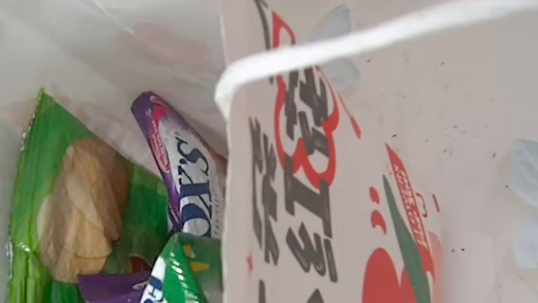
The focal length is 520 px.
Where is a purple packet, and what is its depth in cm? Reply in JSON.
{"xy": [192, 167], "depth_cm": 23.8}
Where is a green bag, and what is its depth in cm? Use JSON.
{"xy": [89, 215], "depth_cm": 23.3}
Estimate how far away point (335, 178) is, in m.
0.15
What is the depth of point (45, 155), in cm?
22.3
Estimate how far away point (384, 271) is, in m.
0.18
